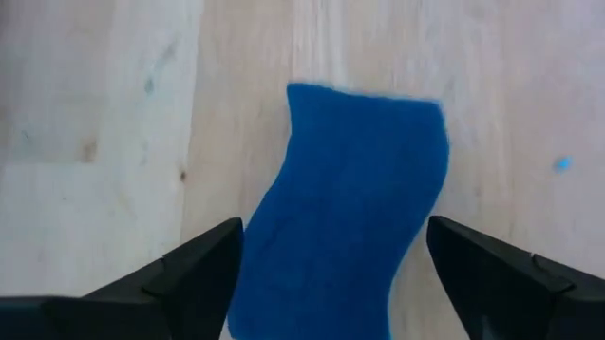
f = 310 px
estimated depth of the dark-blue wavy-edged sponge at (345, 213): 12.9 cm
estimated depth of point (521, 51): 13.5 cm
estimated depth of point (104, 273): 13.7 cm
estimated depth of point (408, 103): 13.5 cm
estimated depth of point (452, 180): 12.9 cm
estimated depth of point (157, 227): 13.8 cm
